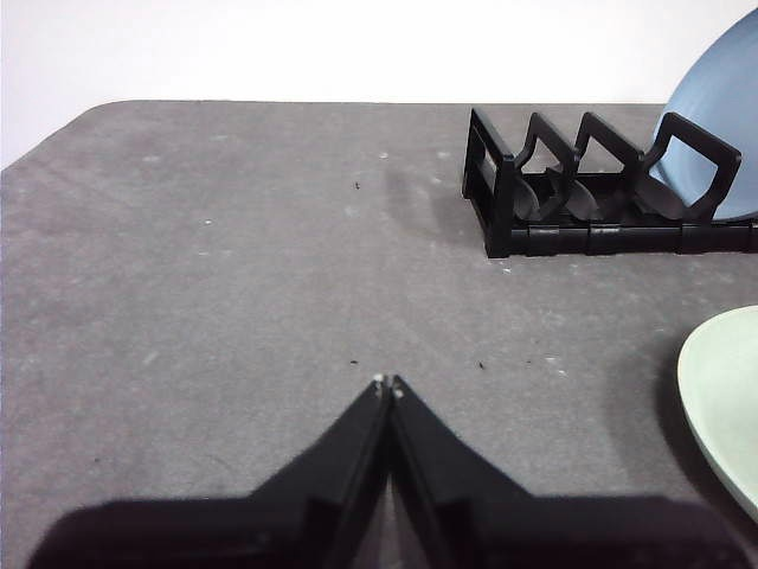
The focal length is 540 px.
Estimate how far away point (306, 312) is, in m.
0.339
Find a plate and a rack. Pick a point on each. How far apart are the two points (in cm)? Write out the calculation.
Plate: pixel (719, 352), depth ≈ 28.9 cm
Rack: pixel (559, 210), depth ≈ 42.0 cm
Offset across the image ≈ 10.4 cm
Depth offset = 42.0 − 28.9 = 13.1 cm
Straight-line distance = √(offset across the image² + depth offset²) = √(10.4² + 13.1²) = 16.7 cm
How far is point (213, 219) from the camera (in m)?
0.440
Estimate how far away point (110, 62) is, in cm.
69.9
